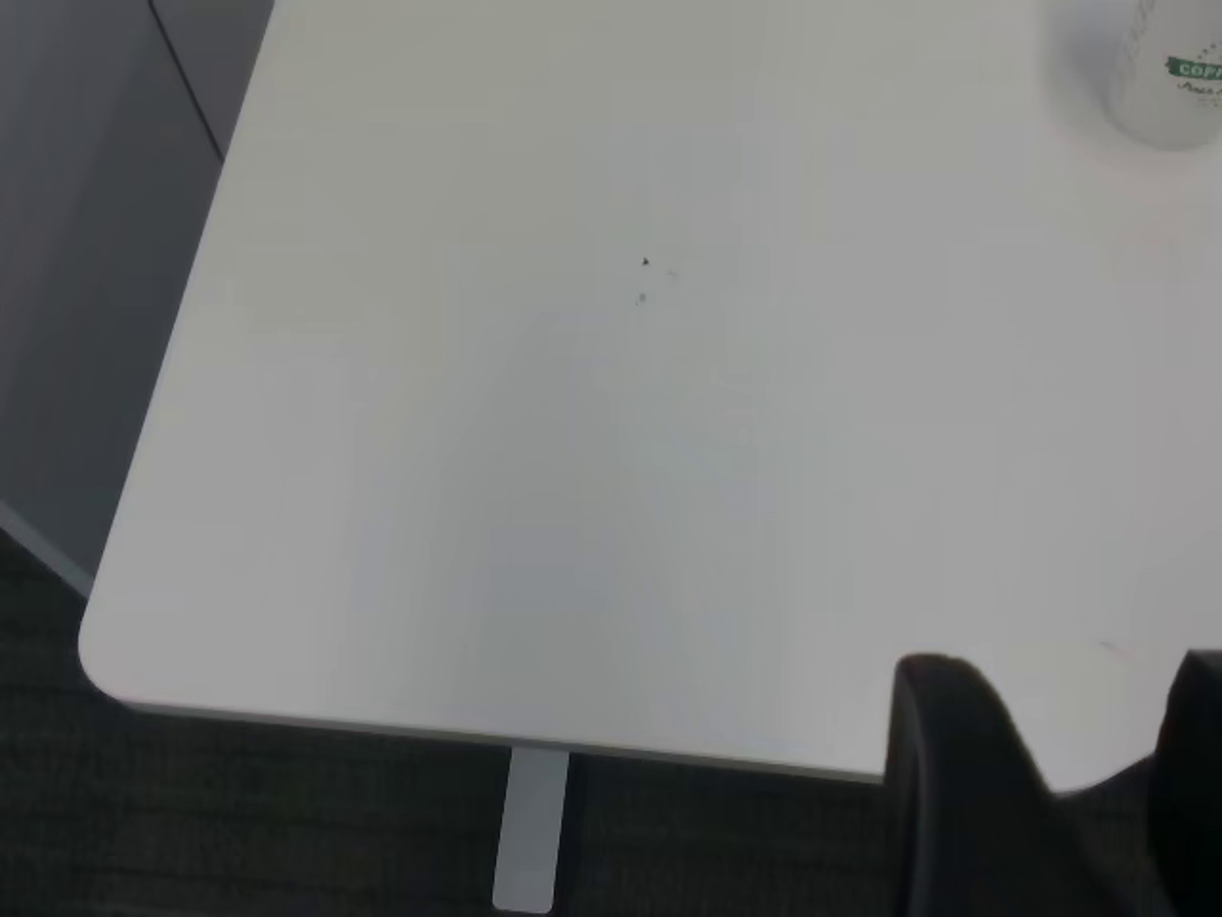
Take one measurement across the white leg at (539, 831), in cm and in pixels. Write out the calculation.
Real size: about 6.4 cm
Endpoints: (502, 827), (560, 834)
Size in pixels = sqrt((560 - 502)^2 + (834 - 827)^2) = 58 px
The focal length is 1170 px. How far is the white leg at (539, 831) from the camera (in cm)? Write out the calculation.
Depth = focal length * real size / size in pixels = 1170 * 6.4 / 58 = 129.1 cm
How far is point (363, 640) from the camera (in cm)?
48.9
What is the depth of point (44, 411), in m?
0.919
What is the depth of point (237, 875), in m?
1.297
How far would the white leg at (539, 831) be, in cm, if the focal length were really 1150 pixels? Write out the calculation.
Depth = focal length * real size / size in pixels = 1150 * 6.4 / 58 = 126.9 cm
